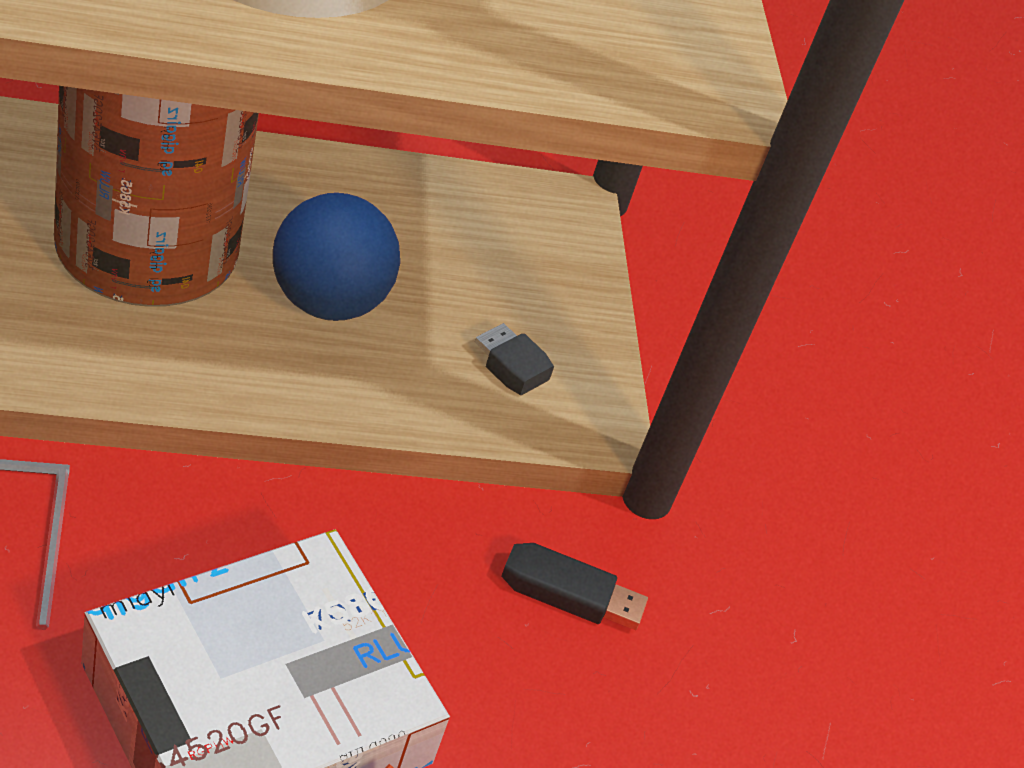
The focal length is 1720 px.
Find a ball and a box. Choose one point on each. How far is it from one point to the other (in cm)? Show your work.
Ball: at (336, 256), depth ≈ 59.1 cm
Box: at (263, 669), depth ≈ 50.1 cm
Gap in the image plane ≈ 12.8 cm
Depth gap = 59.1 - 50.1 = 9.0 cm
Straight-line distance = √(gap in the image plane² + depth gap²) = √(12.8² + 9.0²) = 15.6 cm
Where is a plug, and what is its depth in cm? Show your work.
Location: (515, 359)
Edges: (495, 376), (531, 340)
Apparent size = √((531 - 495)² + (376 - 340)²) = 51 px
Actual size ≈ 1.9 cm
Distance = focal length · actual size / apparent size = 1720 · 1.9 / 51 = 64.1 cm
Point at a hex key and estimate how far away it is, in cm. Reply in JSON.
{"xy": [53, 528], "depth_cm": 54.9}
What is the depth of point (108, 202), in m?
0.57
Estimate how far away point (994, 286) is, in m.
0.74
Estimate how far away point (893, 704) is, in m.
0.58
